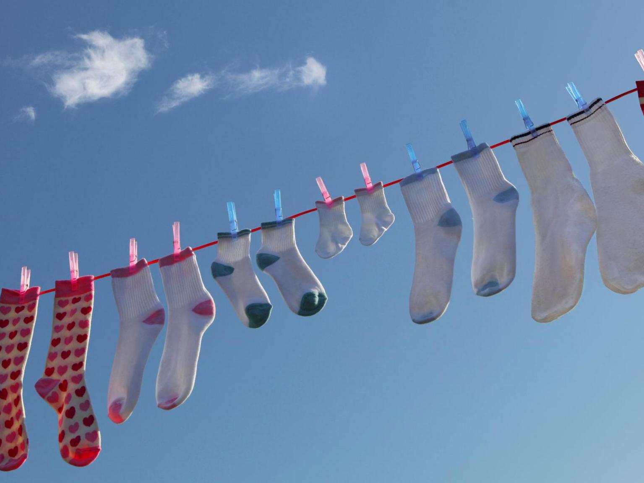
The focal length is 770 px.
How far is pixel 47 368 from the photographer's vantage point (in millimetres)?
3952

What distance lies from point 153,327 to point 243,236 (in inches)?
27.0

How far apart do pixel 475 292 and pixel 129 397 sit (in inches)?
70.3

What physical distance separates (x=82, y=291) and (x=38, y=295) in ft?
0.83

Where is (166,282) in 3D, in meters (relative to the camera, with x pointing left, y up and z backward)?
(0.82, -0.22, -4.11)

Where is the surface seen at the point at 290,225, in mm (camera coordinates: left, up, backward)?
(167, 83, -4135)

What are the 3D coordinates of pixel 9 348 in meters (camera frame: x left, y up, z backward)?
(1.63, -0.56, -4.06)

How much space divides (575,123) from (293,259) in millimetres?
1580

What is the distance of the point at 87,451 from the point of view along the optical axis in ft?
12.1

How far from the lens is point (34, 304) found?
417cm

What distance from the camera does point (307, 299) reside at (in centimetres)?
390

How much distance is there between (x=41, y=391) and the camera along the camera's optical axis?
3.80m

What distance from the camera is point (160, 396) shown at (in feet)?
12.5

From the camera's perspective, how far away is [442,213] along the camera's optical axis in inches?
154

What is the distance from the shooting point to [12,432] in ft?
12.5

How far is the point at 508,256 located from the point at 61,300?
2.33 m

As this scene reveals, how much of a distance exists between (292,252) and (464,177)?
985 mm

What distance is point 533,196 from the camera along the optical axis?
3.79 meters
